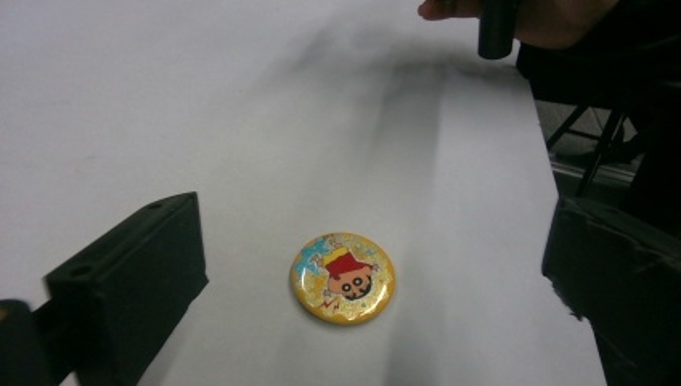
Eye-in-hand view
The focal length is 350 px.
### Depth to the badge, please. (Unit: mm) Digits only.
146

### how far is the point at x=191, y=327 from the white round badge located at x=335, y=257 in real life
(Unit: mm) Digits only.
No white round badge in view.

